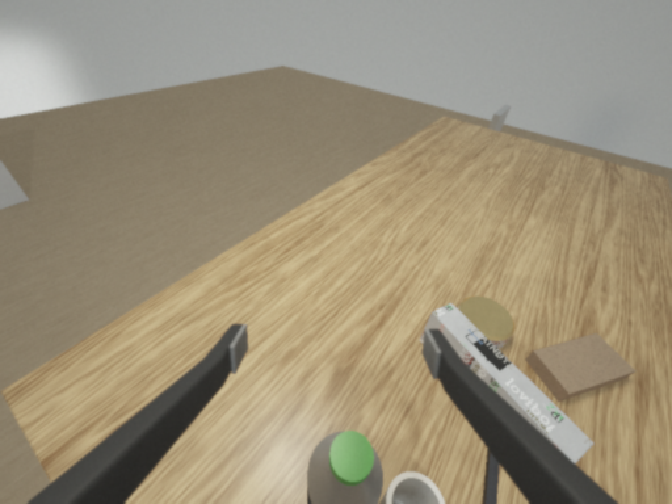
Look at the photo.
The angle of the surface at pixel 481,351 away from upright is 89 deg.
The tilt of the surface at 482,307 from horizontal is 0 deg.
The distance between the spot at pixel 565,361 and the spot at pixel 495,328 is 4 inches.
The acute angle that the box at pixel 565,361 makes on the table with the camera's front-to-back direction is 70 deg.
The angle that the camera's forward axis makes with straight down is 48 deg.
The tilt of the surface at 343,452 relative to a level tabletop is 0 deg.
